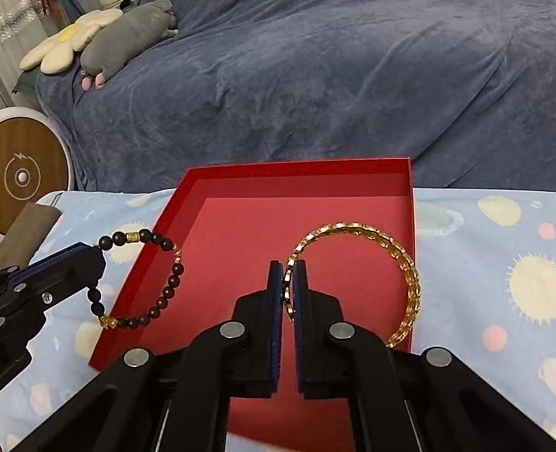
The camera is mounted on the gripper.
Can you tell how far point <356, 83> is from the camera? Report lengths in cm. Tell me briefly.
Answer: In this image, the depth of point <356, 83> is roughly 60.7 centimetres.
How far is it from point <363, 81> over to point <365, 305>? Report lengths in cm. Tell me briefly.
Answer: Taking depth into account, point <363, 81> and point <365, 305> are 53.1 centimetres apart.
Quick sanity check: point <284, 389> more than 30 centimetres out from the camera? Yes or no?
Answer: No.
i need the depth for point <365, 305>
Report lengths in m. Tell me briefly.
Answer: Relative to the camera, point <365, 305> sits at a depth of 0.239 metres.
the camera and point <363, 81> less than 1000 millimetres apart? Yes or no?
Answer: Yes.
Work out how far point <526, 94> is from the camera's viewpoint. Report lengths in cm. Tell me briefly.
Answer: Looking through the camera, point <526, 94> is about 46.9 centimetres away.
